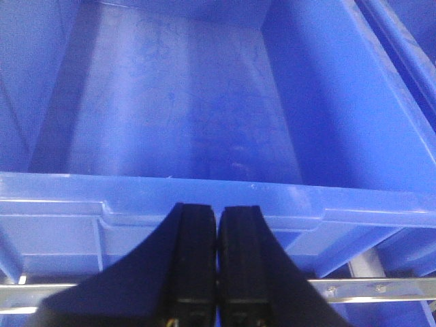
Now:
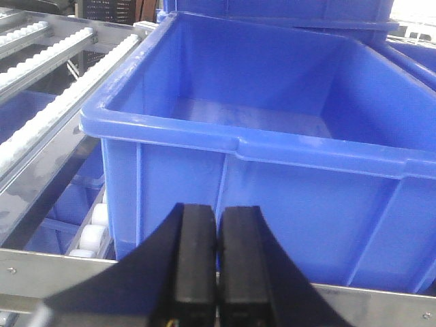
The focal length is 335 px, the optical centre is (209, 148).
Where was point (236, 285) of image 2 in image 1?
on the gripper
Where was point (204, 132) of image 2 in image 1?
[49, 195]
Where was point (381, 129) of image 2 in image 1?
[318, 78]
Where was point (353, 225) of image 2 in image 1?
hidden
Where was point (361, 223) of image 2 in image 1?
hidden
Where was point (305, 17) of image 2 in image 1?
out of view
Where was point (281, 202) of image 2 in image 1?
hidden
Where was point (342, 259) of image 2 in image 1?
hidden
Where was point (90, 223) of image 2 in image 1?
out of view
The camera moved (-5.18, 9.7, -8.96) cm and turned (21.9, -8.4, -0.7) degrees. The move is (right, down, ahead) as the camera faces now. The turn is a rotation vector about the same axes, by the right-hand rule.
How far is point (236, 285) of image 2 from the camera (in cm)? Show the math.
Match in image 1: it moves with the camera, so can't triangulate
Depth by eye ≈ 7.8 cm
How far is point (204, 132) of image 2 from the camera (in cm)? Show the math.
Match in image 1: (49, 195)
Lens distortion: small
Without the rotation = (49, 195) rotated by (-21.9, 8.4, 0.7) degrees = (88, 331)
Parallax in y = 331 - 132 = 199 px
Pixels from centre = 331 - 148 = 183 px
Depth = (focal length · move down - pixels from centre · move ahead) / parallax = (335 · 9.7 - 183 · (-8.96)) / 199 = (3249.5 - (-1639.68)) / 199 = 4889.18 / 199 = 24.6 cm
